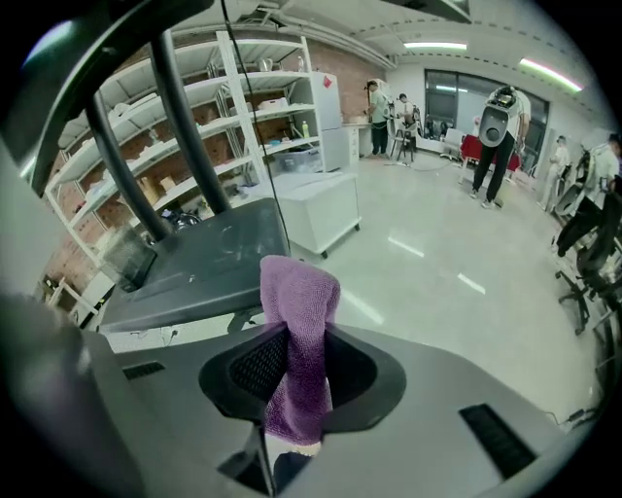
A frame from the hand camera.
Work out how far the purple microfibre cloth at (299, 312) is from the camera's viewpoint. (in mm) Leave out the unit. 95
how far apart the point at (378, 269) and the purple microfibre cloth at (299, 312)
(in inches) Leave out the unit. 34.9
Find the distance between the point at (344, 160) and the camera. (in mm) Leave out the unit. 2411
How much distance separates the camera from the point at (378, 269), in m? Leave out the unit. 0.859
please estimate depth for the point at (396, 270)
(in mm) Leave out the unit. 828
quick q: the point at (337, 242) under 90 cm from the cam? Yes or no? no
